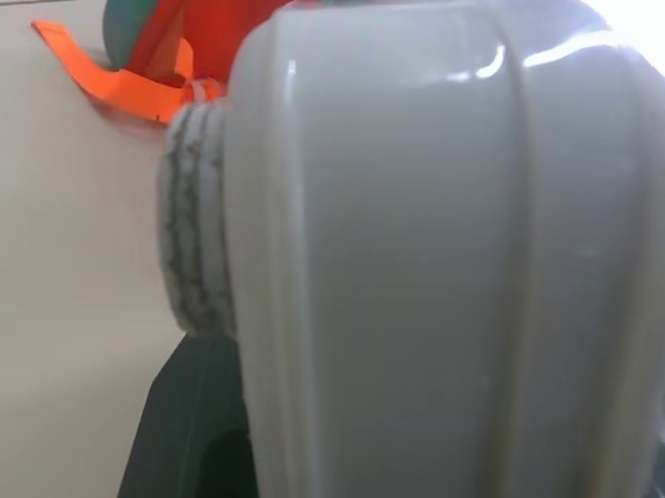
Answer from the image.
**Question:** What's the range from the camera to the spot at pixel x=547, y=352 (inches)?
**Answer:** Estimated at 2.1 inches.

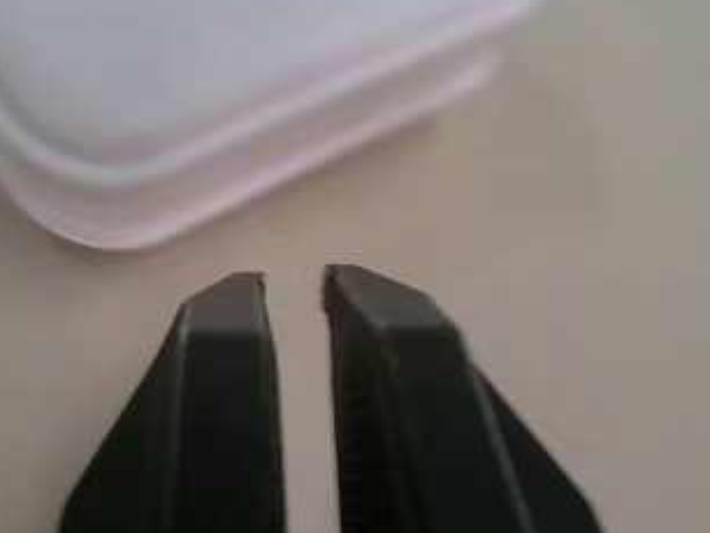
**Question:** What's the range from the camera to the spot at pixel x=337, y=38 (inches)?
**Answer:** Estimated at 4.5 inches.

